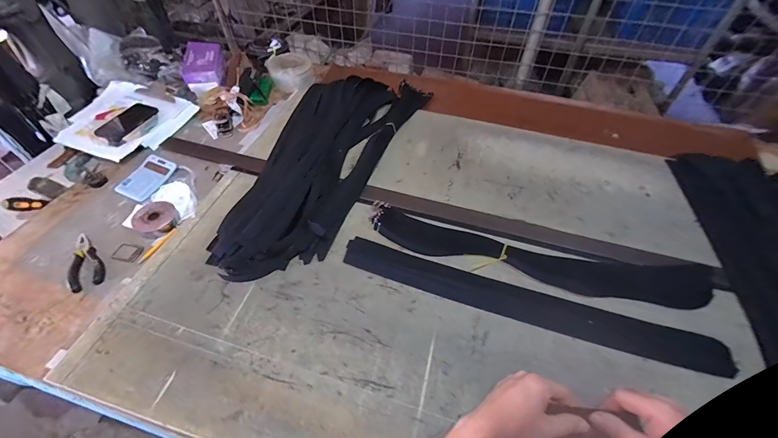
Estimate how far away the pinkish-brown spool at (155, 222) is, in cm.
81.5
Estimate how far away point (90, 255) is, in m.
0.733
